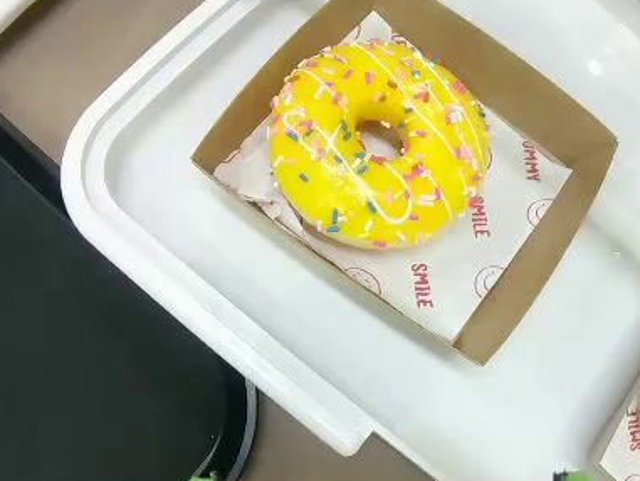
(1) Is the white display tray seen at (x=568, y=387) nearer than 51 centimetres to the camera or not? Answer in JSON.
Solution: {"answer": true}
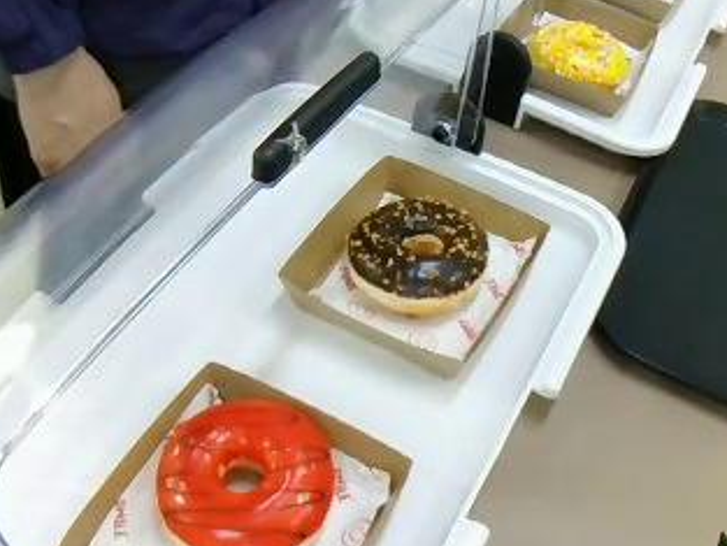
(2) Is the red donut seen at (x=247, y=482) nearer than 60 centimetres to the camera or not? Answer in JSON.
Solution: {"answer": true}
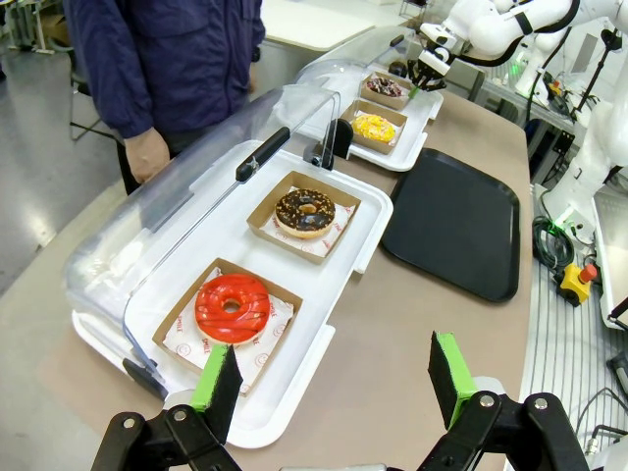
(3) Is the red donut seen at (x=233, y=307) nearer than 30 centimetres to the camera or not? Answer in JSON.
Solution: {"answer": false}
